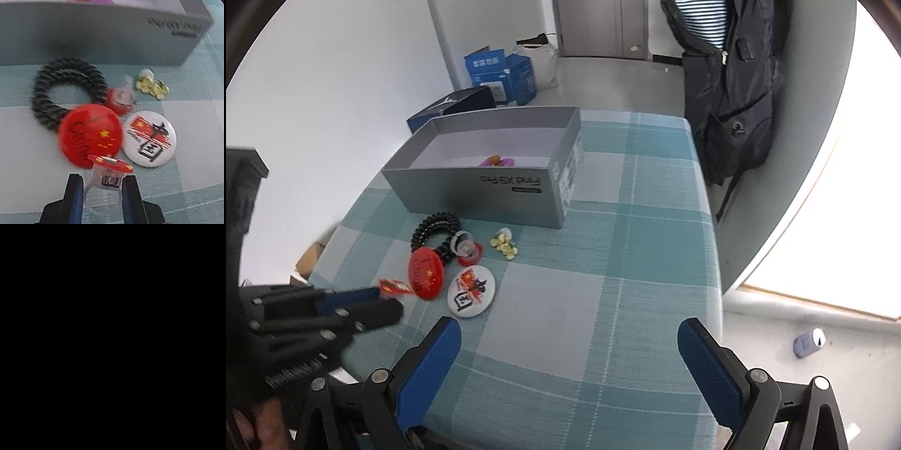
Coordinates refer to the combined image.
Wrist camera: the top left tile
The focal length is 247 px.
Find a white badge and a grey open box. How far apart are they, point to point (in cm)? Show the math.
White badge: at (151, 141), depth: about 17.1 cm
Grey open box: at (85, 31), depth: about 16.1 cm
Difference across the image: about 8.9 cm
Depth difference = 17.1 - 16.1 = 1.0 cm
Total distance = sqrt(difference across the image^2 + depth difference^2) = sqrt(8.9^2 + 1.0^2) = 9.0 cm
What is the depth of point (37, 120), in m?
0.167
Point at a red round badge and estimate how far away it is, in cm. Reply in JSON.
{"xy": [91, 137], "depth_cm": 15.4}
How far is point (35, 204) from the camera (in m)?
0.143
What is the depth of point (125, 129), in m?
0.172
